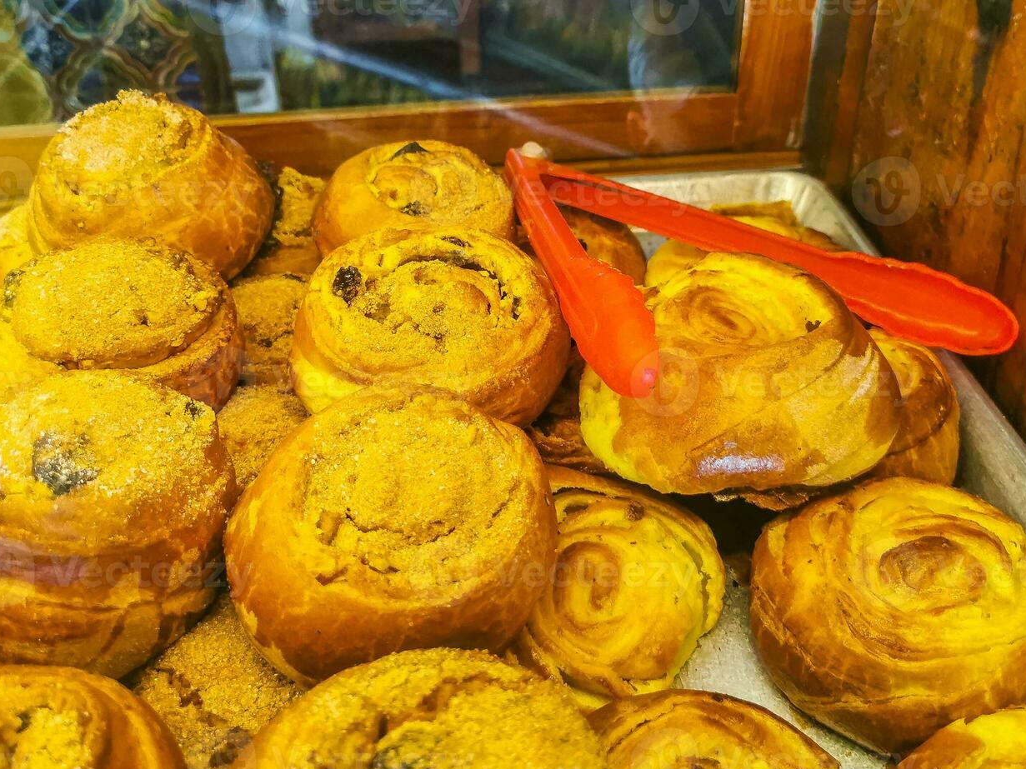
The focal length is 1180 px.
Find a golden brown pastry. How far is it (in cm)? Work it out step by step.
Location: (423, 747)
Edges: (239, 759), (596, 740)
Size in the image = √((596 − 239)² + (759 − 740)²) = 358 px
Actual size ≈ 9.5 cm
Depth = focal length × actual size / size in the image = 1180 × 9.5 / 358 = 31.3 cm
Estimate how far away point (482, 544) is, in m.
0.367
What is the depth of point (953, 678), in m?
0.394
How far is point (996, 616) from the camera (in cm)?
40.1
